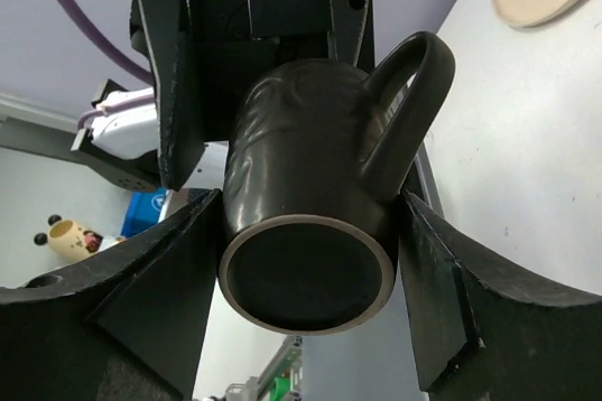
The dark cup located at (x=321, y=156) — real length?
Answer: Approximately 95 mm.
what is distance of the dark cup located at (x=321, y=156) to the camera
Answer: Approximately 127 mm.
